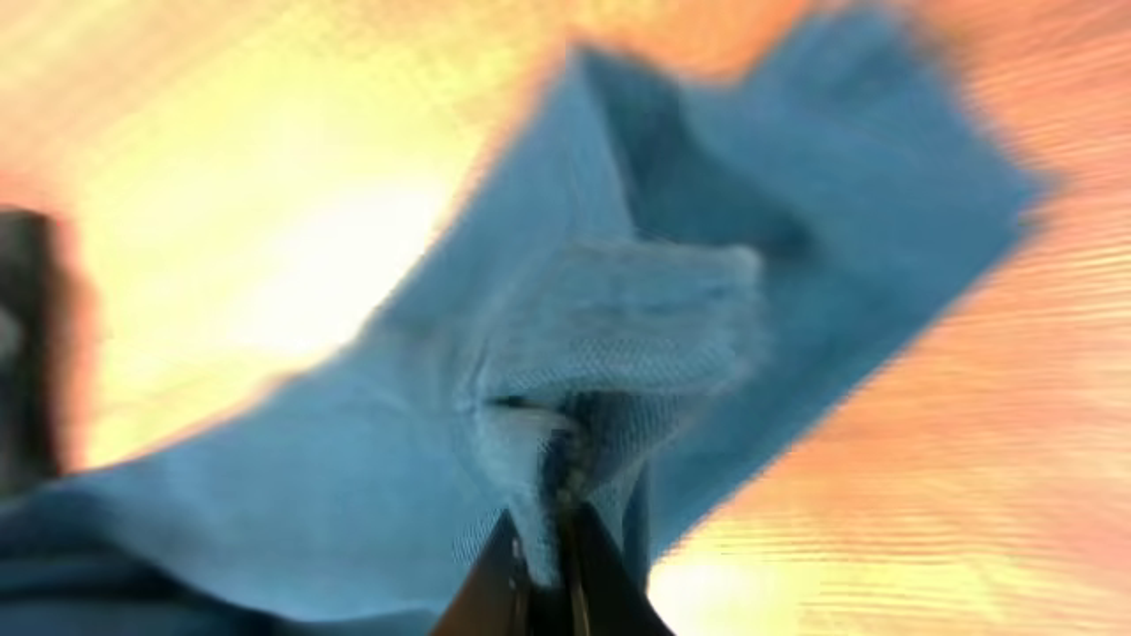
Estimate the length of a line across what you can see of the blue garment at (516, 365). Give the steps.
True size: about 15.0 cm
Edges: (428, 256), (664, 549)
Size in pixels = sqrt((664 - 428)^2 + (549 - 256)^2) = 376 px
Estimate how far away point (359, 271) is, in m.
0.268
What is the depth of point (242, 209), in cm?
30.7
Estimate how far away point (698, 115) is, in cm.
19.1
